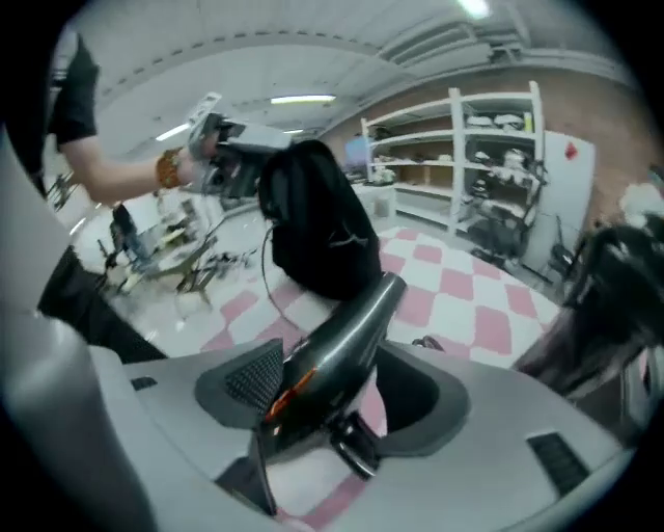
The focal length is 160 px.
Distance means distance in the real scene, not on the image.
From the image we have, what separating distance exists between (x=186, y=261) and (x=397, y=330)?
150.3 centimetres

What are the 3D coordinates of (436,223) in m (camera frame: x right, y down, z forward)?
(1.781, -0.687, 2.310)

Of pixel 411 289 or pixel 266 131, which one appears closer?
pixel 266 131

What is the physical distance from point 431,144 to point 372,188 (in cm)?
194.0

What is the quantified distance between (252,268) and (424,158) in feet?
9.76

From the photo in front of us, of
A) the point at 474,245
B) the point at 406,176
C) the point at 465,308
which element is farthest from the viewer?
the point at 406,176

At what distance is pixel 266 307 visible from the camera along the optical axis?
27.7 centimetres

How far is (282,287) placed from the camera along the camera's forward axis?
1.044 feet

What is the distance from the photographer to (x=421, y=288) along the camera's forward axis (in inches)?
10.23

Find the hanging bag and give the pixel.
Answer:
(317, 223)

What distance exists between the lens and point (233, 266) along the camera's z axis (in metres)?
2.08

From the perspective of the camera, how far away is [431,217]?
2.26m

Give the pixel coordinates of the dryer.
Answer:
(348, 330)

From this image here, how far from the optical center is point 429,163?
189.1 cm

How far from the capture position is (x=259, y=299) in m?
0.30

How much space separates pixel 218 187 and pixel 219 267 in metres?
2.35

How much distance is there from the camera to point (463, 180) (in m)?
1.53

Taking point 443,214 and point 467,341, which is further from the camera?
point 443,214

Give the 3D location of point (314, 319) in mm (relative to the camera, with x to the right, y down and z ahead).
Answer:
(-25, 87, 242)
